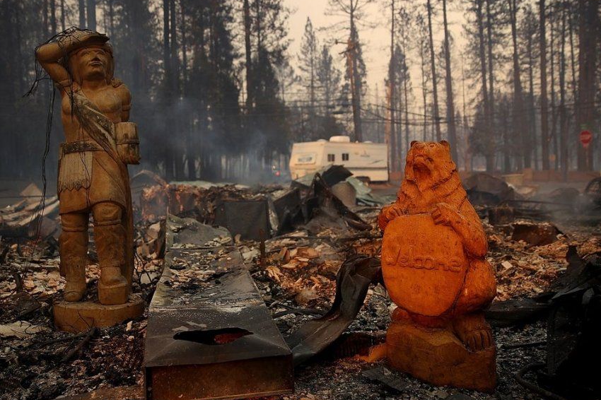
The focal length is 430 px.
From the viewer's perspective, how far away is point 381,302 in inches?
209

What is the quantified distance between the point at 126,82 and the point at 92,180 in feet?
67.7

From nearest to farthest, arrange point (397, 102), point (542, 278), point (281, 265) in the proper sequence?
point (542, 278), point (281, 265), point (397, 102)

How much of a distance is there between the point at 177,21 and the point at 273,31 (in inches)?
230

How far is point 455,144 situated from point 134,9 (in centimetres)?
2080

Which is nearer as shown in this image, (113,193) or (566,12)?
(113,193)

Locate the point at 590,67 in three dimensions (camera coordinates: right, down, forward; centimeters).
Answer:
(1530, -707, 2393)

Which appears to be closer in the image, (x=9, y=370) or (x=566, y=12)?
(x=9, y=370)

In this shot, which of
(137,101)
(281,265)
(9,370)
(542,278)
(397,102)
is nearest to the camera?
(9,370)

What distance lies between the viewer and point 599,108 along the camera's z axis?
3126 cm

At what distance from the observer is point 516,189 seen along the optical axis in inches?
648

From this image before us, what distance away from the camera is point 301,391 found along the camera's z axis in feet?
9.65

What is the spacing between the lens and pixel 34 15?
23733 mm

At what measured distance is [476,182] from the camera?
14096 mm

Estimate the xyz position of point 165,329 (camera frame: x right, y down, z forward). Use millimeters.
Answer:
(-1001, 955, 3119)

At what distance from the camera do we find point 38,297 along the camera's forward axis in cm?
520

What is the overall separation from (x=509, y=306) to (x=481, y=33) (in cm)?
2826

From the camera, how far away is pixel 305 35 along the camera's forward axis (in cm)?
4107

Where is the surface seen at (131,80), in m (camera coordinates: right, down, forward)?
(-9.38, -6.64, 22.96)

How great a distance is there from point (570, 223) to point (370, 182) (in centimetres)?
1145

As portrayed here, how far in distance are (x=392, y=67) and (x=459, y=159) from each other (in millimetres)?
9138

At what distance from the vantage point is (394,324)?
126 inches

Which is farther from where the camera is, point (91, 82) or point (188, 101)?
point (188, 101)
